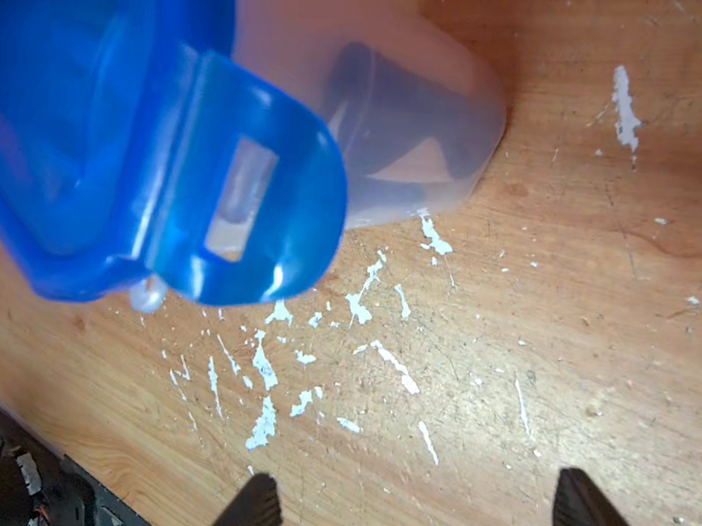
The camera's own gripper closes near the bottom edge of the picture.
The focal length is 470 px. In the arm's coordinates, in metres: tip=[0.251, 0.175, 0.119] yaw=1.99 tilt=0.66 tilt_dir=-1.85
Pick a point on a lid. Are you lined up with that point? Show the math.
Lid: pixel (107, 107)
Where the gripper would land if lowered straight down: (559, 353)
Gap right in the image ≈ -0.037 m
Gap up in the image ≈ 0.069 m
Image right, in the arm's axes = (cos(yaw), sin(yaw)) = (cos(1.99), sin(1.99)) = (-0.407, 0.913)
Image up, in the arm's axes = (-sin(yaw), cos(yaw)) = (-0.913, -0.407)
Move = gap right * image right + gap up * image up = -0.037 * (-0.407, 0.913) + 0.069 * (-0.913, -0.407) = (-0.048, -0.062) m
Goal = tip + move = (0.251, 0.175) + (-0.048, -0.062) = (0.203, 0.113) m
Distance to move = sqrt((-0.048)^2 + (-0.062)^2) = 0.078 m
Lined up (within 0.02 m)? 0.078 >= 0.02, so no
